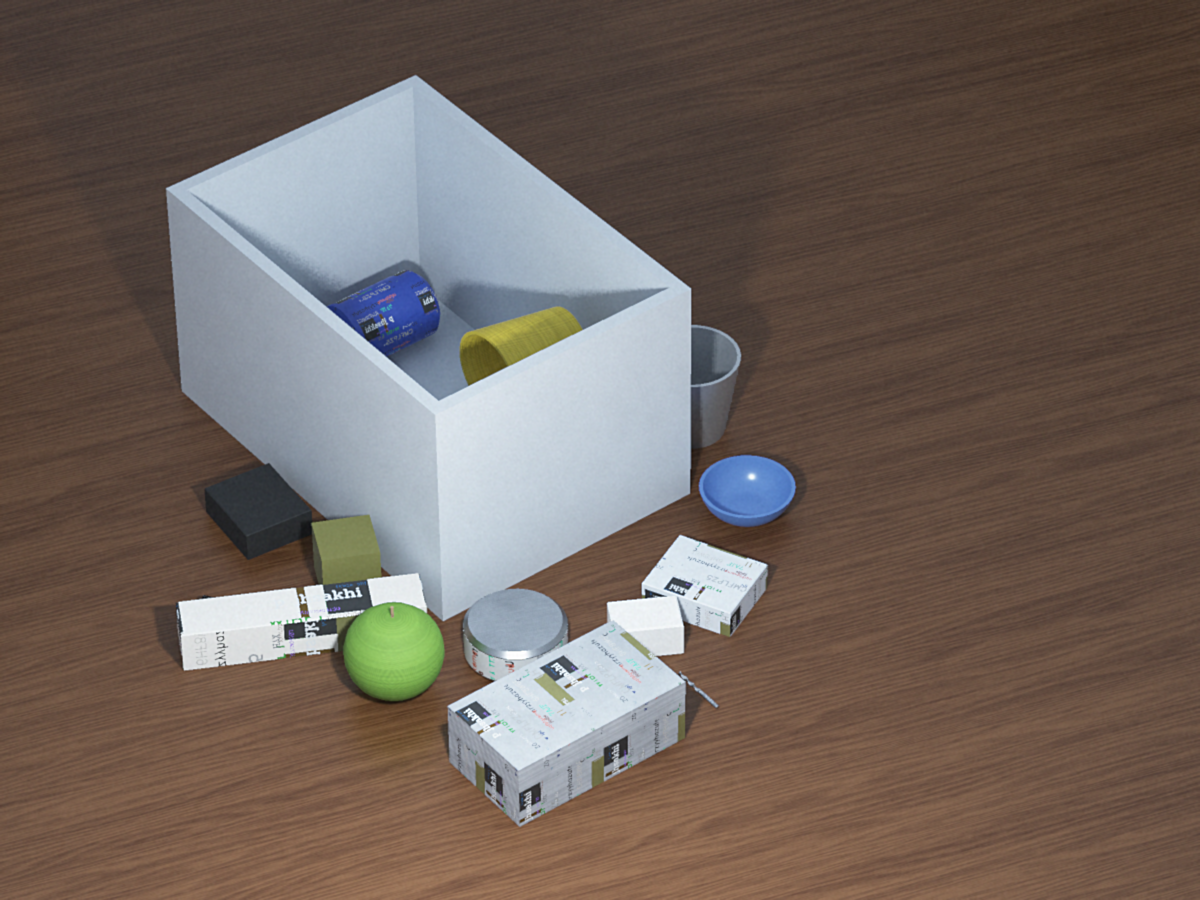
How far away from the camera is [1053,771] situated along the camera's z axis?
4.045 m

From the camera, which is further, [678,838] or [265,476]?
[265,476]

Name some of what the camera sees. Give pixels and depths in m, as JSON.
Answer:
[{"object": "bowl", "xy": [747, 490], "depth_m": 4.304}, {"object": "block", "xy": [651, 623], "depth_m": 4.135}]

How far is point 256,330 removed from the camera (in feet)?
13.934

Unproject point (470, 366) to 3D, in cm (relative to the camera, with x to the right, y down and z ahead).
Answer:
(-10.8, -7.0, 426.9)

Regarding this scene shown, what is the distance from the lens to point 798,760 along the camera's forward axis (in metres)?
4.057

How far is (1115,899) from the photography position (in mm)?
3935

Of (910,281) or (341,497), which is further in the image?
(910,281)

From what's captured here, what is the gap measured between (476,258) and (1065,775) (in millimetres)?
741

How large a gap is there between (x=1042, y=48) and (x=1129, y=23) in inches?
3.69

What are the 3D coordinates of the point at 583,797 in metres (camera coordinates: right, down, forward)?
(-0.013, 0.275, 4.026)

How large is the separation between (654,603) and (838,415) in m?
0.322

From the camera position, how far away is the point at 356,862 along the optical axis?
13.033 feet

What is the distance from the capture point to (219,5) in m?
4.861

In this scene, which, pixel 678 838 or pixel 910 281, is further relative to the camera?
pixel 910 281

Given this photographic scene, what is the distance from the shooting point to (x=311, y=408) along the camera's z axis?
4223mm

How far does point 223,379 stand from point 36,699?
1.207ft

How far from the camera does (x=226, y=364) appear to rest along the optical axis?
4322mm
